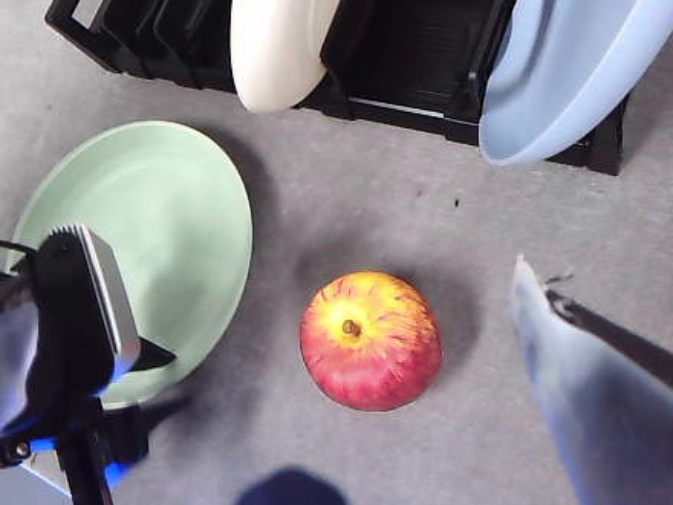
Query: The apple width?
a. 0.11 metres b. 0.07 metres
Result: b
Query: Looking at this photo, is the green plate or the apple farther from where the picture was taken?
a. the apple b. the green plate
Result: b
